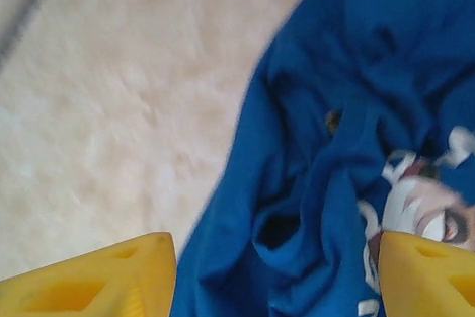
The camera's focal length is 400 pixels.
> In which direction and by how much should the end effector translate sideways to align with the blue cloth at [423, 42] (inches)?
Probably 4.5 inches right.
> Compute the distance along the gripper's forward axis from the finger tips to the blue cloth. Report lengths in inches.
8.8 inches in the pointing direction.
